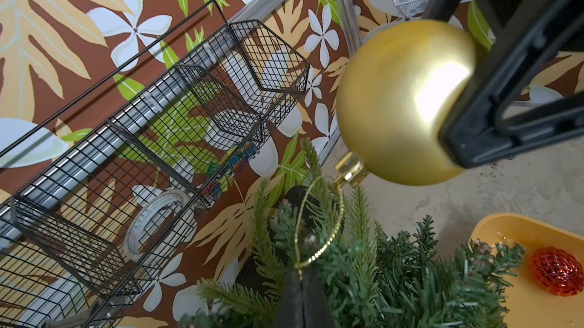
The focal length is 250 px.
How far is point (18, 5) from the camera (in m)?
0.268
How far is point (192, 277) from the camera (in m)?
0.487
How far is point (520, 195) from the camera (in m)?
0.444
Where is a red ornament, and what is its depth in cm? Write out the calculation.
Position in the image: (555, 268)
Opposite edges: (547, 290), (568, 253)
Apparent size = √((568 - 547)² + (290 - 253)²) = 43 px
True size ≈ 5.3 cm
Depth = focal length · true size / apparent size = 250 · 5.3 / 43 = 30.8 cm
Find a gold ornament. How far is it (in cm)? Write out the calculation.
Position in the image: (407, 75)
Opposite edges: (339, 90), (451, 107)
Apparent size = √((451 - 339)² + (107 - 90)²) = 113 px
True size ≈ 3.7 cm
Depth = focal length · true size / apparent size = 250 · 3.7 / 113 = 8.2 cm
